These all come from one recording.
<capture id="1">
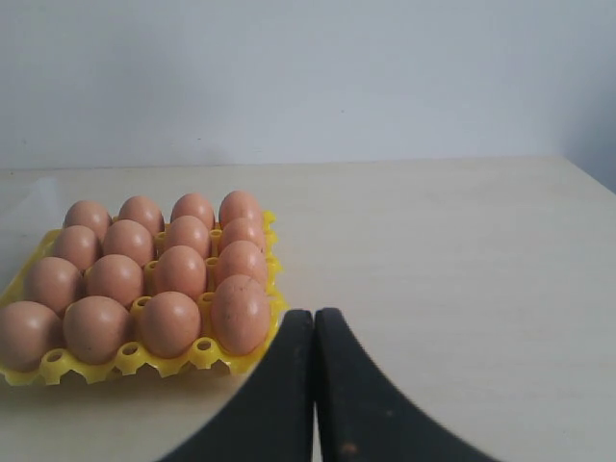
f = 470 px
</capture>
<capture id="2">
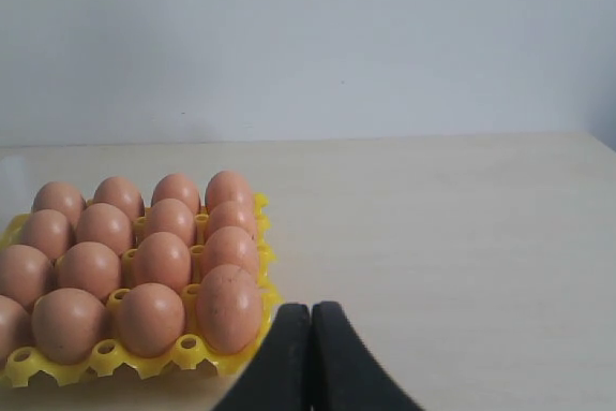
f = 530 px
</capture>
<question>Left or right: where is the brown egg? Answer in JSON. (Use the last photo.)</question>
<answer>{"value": "left"}</answer>
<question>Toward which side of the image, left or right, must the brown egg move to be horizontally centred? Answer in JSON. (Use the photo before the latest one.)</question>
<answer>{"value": "right"}</answer>
